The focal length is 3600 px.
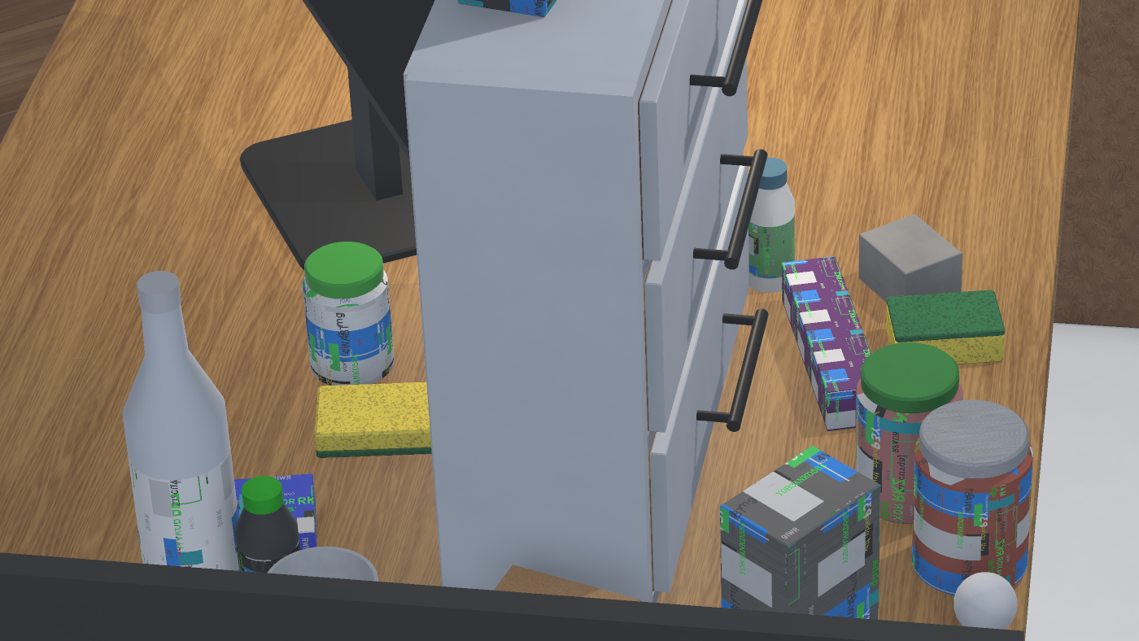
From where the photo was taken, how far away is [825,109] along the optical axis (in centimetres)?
329.6

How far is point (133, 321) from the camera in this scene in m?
3.06

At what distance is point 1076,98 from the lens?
401.7cm

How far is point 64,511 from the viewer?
2.86 metres

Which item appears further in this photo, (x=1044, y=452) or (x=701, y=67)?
(x=1044, y=452)

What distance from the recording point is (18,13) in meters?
3.96

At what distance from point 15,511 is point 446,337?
0.47 metres

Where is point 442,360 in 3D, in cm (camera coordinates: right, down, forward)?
(-9.1, 2.9, 260.0)

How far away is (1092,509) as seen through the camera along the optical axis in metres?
3.92

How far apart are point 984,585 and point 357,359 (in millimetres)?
582

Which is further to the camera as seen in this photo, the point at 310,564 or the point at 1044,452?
the point at 1044,452

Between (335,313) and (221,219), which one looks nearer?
(335,313)

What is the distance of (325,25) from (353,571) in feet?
2.15

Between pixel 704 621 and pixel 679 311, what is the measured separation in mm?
495

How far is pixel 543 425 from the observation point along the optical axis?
261.8cm

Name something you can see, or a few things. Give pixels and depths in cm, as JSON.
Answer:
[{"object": "box", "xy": [826, 335], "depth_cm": 294.5}, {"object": "bottle", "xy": [178, 443], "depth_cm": 262.4}]

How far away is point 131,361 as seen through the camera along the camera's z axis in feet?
9.90

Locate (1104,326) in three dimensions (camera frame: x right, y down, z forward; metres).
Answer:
(0.624, 0.007, 4.196)
